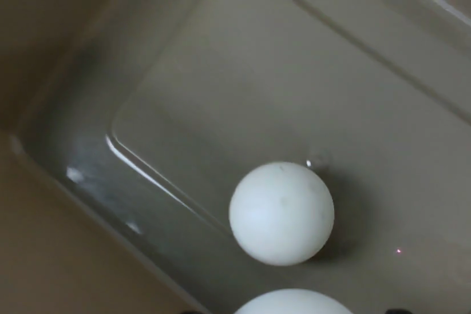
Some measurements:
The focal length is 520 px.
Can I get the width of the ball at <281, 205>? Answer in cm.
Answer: 3.8 cm
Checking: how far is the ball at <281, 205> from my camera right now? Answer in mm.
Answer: 177 mm
